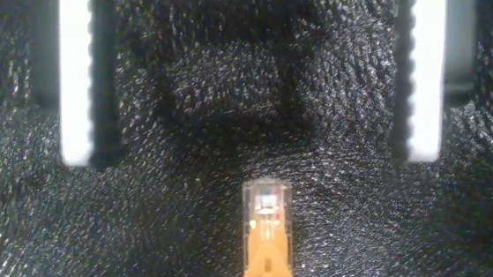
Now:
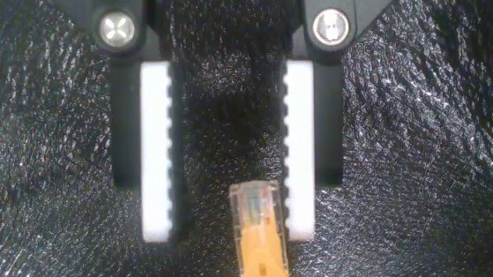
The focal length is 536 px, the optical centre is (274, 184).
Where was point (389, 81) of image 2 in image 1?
[388, 63]
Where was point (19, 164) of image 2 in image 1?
[23, 158]
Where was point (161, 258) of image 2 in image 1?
[168, 246]
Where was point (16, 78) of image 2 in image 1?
[18, 72]
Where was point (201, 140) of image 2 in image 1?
[204, 128]
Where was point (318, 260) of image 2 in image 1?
[324, 243]
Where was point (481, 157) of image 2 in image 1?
[481, 135]
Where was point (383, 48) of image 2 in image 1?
[381, 30]
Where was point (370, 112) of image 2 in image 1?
[371, 94]
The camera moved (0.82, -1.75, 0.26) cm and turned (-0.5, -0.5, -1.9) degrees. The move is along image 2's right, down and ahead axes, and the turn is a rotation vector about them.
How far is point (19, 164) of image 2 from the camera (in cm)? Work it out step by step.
Same point in image 1: (23, 158)
Lens distortion: small
With the camera's turn undone = (23, 158) rotated by (0.5, 0.5, 1.9) degrees = (30, 145)
Shift in y = 145 − 164 = -19 px
Pixels from centre = 145 − 184 = -39 px
Depth = (focal length × move down − pixels from centre × move ahead) / shift = (536 × (-1.75) − (-39) × 0.26) / (-19) = (-938 − (-10.14)) / (-19) = -927.86 / (-19) = 48.8 cm
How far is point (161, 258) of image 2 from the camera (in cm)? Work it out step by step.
Same point in image 1: (168, 246)
Lens distortion: small
With the camera's turn undone = (168, 246) rotated by (0.5, 0.5, 1.9) degrees = (171, 238)
Shift in y = 238 − 258 = -20 px
Pixels from centre = 238 − 184 = 54 px
Depth = (focal length × move down − pixels from centre × move ahead) / shift = (536 × (-1.75) − 54 × 0.26) / (-20) = (-938 − 14.04) / (-20) = -952.04 / (-20) = 47.6 cm
